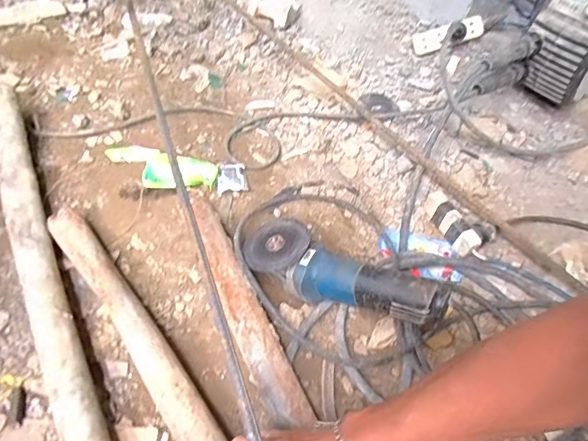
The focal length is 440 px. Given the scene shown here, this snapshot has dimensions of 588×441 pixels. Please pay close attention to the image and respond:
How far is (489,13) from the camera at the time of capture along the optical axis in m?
0.982

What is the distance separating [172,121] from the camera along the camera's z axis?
2.767ft

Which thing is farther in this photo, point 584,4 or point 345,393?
point 584,4

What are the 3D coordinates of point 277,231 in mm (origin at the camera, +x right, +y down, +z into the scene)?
(-24, 15, 643)

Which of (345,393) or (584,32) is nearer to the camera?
(345,393)

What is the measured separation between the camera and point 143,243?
679 millimetres

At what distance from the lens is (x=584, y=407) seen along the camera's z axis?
0.321 meters

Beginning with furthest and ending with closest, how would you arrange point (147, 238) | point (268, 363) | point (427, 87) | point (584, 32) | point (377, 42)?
point (377, 42) > point (427, 87) > point (584, 32) > point (147, 238) > point (268, 363)

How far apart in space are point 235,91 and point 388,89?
0.320 metres

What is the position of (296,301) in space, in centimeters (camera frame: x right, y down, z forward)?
(0.3, 11.6, 63.2)

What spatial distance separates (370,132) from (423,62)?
10.89 inches

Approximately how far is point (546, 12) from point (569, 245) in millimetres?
419

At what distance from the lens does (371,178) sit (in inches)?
31.24

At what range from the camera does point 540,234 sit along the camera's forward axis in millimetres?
747

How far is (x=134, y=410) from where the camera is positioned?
546 millimetres

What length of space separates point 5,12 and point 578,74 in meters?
1.180

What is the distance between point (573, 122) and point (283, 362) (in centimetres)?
75.1

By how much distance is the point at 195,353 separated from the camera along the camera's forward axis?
23.38 inches

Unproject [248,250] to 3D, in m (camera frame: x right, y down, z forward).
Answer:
(-0.064, 0.043, 0.630)

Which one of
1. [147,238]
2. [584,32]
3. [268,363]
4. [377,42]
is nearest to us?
[268,363]

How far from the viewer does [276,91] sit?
928 mm

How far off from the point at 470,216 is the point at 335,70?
42.1cm

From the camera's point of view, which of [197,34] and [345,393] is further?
[197,34]
